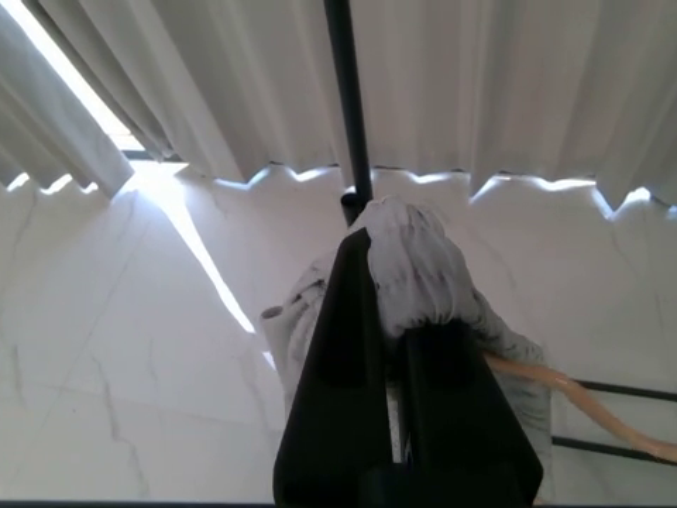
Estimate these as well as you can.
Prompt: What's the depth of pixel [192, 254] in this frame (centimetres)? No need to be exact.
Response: 156

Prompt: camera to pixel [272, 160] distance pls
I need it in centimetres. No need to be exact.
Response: 166

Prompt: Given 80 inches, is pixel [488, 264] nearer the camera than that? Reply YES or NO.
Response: YES

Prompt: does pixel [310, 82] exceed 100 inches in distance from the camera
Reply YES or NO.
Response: NO

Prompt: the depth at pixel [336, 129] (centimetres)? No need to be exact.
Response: 140

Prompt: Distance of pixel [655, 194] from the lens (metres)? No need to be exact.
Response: 1.36

